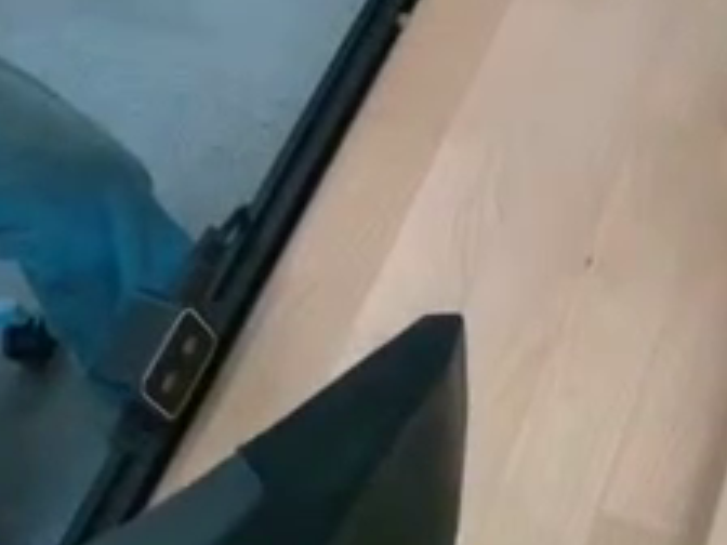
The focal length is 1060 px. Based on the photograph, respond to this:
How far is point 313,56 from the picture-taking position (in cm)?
156.5

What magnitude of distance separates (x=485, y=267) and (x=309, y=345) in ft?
0.308

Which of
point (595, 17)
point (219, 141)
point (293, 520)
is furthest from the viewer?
point (219, 141)

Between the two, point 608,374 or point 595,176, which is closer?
point 608,374

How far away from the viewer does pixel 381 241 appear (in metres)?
0.551

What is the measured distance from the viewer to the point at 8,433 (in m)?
1.410

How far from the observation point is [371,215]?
558mm

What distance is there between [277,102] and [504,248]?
1.048 meters

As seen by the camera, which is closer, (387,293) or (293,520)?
(293,520)

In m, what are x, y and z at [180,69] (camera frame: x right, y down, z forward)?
(-0.258, -0.296, 1.587)

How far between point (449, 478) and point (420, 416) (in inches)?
0.69

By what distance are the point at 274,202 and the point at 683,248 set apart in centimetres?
21.4

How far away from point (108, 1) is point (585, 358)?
132.3cm

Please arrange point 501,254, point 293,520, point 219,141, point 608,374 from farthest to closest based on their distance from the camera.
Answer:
point 219,141 > point 501,254 > point 608,374 > point 293,520

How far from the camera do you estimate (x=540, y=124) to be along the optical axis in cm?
56.4

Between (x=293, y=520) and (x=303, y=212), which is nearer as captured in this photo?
(x=293, y=520)

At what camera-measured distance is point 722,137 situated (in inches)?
21.48

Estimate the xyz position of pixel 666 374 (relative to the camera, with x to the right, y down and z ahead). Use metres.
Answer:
(0.147, 0.050, 0.500)

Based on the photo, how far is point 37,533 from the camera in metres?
1.353

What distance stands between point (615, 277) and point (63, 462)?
1.008 metres

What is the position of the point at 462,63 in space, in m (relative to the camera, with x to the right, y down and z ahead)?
(0.056, -0.118, 0.587)

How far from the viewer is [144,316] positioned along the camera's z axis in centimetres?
49.1

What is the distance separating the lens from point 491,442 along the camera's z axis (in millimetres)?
501
